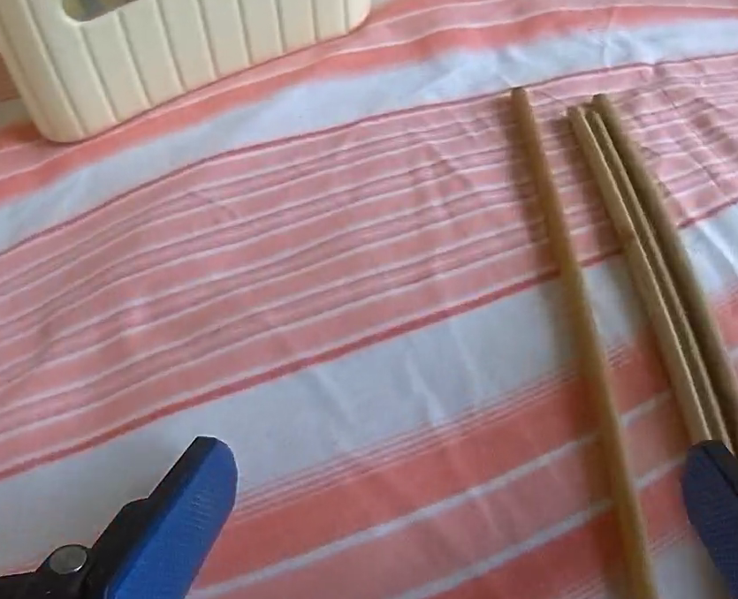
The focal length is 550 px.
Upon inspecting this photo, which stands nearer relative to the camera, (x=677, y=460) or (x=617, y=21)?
(x=677, y=460)

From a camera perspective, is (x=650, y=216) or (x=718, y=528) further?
(x=650, y=216)

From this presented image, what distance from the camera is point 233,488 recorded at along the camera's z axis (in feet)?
0.378

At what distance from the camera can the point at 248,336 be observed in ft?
0.484

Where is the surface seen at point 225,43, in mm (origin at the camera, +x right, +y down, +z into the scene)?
(-61, -101, 197)

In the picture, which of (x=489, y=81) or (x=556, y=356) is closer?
(x=556, y=356)

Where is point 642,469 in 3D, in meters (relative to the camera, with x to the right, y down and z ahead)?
(0.068, 0.044, 0.122)

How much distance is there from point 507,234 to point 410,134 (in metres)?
0.053

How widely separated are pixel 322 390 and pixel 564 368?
64mm

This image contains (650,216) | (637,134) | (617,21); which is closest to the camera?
(650,216)

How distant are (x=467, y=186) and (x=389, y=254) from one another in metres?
0.036

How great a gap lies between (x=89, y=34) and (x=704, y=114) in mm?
248

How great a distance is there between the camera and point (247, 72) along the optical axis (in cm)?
20.9

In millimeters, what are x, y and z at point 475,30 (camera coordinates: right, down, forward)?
(45, -121, 221)

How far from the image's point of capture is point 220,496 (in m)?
0.108

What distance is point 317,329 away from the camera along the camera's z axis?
147mm

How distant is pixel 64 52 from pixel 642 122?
0.224m

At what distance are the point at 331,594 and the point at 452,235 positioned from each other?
105 mm

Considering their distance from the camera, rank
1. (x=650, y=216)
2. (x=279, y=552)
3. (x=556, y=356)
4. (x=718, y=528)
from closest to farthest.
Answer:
(x=718, y=528), (x=279, y=552), (x=556, y=356), (x=650, y=216)

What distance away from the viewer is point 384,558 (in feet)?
0.379

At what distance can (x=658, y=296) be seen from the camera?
14.4 cm

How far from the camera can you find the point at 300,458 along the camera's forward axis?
0.424ft

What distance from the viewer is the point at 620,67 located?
0.681 feet
